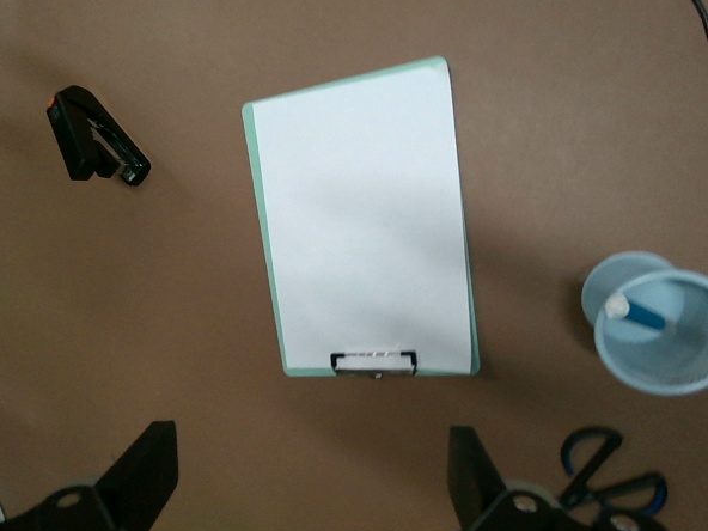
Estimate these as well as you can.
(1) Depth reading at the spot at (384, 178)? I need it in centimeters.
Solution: 46cm
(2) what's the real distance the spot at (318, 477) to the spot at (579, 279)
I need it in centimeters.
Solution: 37cm
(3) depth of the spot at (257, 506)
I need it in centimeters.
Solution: 58cm
